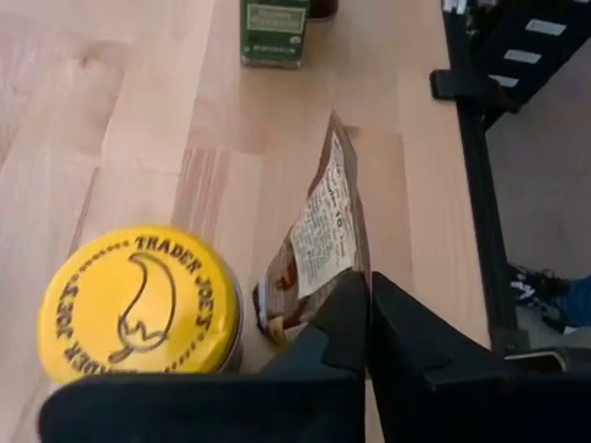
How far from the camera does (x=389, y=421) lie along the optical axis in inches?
2.96

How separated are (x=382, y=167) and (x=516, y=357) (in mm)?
135

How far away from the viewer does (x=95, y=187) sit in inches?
9.07

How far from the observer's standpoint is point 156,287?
0.10 metres

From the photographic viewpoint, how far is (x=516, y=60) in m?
0.49

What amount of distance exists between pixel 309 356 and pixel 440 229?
20.6cm

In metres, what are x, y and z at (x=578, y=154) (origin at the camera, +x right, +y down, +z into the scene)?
(1.036, -0.247, 1.389)

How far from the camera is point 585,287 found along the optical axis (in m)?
0.99

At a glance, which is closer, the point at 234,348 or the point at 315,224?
the point at 234,348

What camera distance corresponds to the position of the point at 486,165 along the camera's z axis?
0.895 ft

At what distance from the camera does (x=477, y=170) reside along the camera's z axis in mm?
269

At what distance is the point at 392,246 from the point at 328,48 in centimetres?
16.2

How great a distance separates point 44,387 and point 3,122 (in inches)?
6.05

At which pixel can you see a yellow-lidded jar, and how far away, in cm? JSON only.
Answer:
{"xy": [140, 305], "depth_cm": 10.1}

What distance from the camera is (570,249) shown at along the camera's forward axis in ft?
3.97

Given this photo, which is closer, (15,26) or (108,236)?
(108,236)

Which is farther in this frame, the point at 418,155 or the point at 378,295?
the point at 418,155

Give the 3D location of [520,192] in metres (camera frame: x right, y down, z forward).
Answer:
(0.748, -0.096, 1.277)
